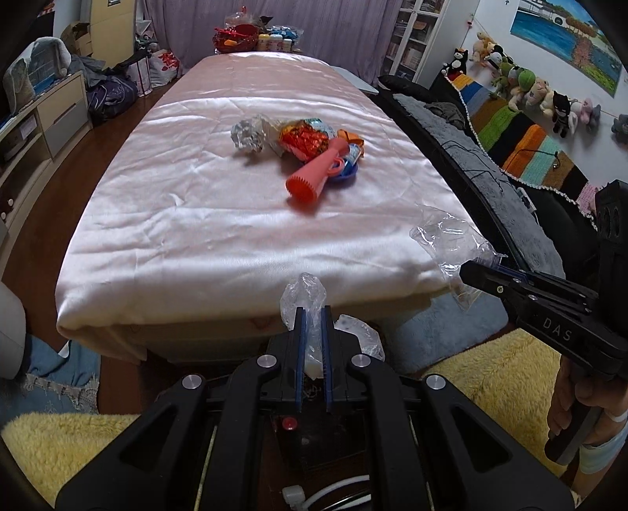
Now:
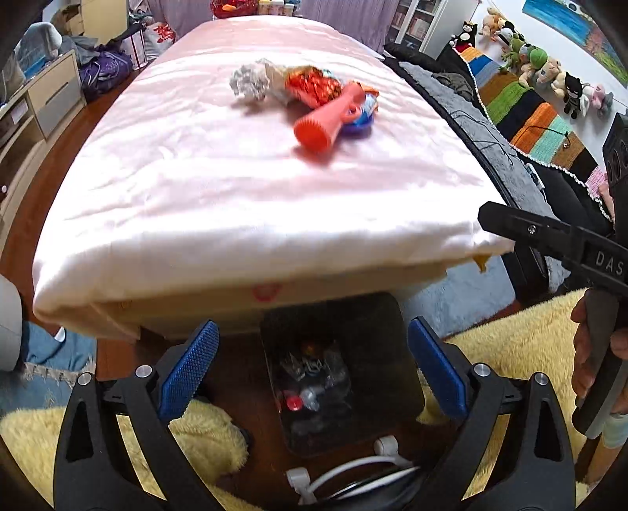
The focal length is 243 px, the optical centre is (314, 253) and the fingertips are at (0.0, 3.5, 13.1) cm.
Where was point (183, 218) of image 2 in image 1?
[195, 260]
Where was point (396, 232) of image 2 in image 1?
[372, 273]
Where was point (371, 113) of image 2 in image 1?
[356, 162]
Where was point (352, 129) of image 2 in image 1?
[337, 179]
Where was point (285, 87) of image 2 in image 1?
[279, 141]
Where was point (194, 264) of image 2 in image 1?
[205, 299]
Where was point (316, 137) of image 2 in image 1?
[304, 191]
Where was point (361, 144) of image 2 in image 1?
[345, 193]
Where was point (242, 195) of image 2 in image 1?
[243, 242]
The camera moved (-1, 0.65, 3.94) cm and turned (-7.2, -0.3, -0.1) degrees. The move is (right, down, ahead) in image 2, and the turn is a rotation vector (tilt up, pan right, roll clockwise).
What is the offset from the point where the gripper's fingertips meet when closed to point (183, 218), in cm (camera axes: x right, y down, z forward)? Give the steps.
In image 1: (195, 260)
Lens distortion: too large to triangulate
Depth by eye ≈ 14.5 cm
Right of the camera ≈ -8.8 cm
Down from the camera ≈ -2.4 cm
Offset = (right, down, depth) - fingertips = (-8.8, -2.4, 14.5) - (0.0, 3.5, 13.1) = (-8.8, -5.9, 1.4) cm
Is that point where the fingertips would close? no
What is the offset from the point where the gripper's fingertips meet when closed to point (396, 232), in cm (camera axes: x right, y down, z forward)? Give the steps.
In image 1: (372, 273)
Lens distortion: too large to triangulate
Depth by eye ≈ 18.0 cm
Right of the camera ≈ 6.3 cm
Down from the camera ≈ -1.6 cm
Offset = (right, down, depth) - fingertips = (6.3, -1.6, 18.0) - (0.0, 3.5, 13.1) = (6.3, -5.1, 4.9) cm
Is that point where the fingertips would close? no
